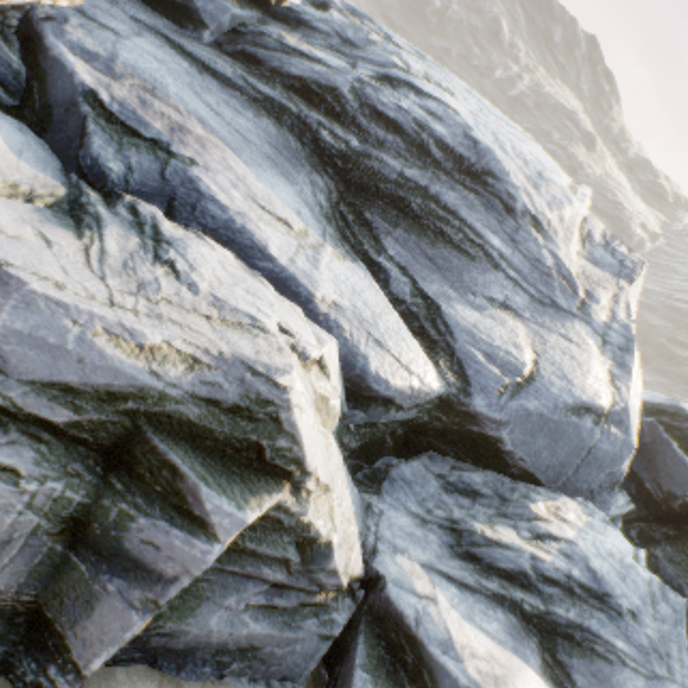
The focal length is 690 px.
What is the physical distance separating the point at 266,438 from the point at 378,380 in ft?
10.9

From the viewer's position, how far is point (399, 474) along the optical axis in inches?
482

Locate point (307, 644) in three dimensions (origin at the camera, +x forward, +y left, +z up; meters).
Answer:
(9.39, 0.46, -3.96)

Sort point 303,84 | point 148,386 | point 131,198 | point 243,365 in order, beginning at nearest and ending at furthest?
point 148,386 → point 243,365 → point 131,198 → point 303,84

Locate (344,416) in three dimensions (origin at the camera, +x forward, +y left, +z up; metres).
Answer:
(10.94, -0.02, -1.12)

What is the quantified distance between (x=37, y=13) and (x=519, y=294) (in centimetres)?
1078

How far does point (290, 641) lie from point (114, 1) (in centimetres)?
1313

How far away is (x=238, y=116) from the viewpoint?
13875mm

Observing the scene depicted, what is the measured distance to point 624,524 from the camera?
17947 mm

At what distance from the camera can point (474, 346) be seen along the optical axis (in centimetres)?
1299

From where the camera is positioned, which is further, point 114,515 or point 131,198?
point 131,198

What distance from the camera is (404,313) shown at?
1312 centimetres

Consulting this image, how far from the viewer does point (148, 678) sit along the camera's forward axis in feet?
26.8

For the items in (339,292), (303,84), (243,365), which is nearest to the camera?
(243,365)

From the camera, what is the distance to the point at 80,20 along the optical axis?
12.6 meters

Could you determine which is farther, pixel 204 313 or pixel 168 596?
pixel 204 313

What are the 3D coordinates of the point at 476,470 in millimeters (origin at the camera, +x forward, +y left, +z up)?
(13216, -2581, -2389)

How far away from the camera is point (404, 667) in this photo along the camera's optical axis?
9.51 m

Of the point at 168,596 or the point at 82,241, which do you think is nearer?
the point at 168,596

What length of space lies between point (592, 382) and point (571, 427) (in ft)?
4.76

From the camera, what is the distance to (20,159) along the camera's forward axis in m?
9.37

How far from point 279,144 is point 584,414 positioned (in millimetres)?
8315

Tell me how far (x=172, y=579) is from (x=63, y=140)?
23.6 feet
